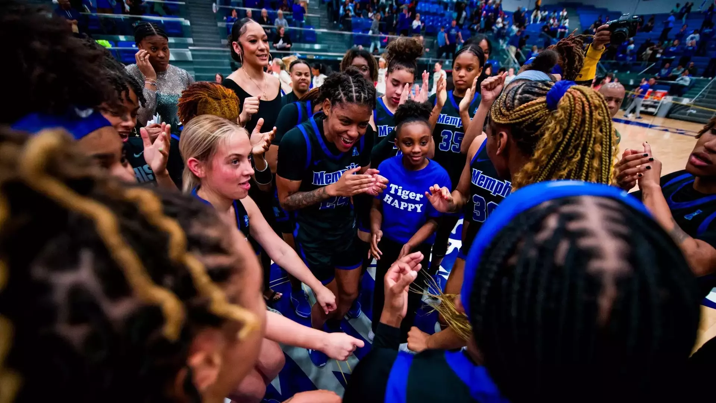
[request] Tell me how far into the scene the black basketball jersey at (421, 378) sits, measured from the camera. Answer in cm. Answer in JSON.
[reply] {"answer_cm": 37.3}
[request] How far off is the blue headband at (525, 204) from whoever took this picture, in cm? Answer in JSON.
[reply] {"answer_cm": 33.9}
